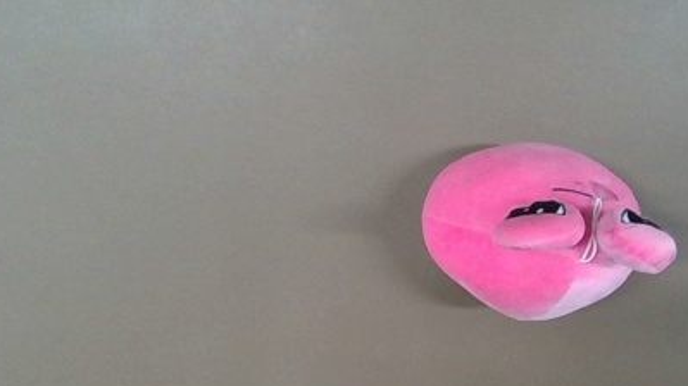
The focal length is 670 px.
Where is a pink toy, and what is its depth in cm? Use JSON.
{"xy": [531, 224], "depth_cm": 45.4}
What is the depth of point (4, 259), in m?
0.662
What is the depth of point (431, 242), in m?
0.568
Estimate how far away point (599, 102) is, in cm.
60.7
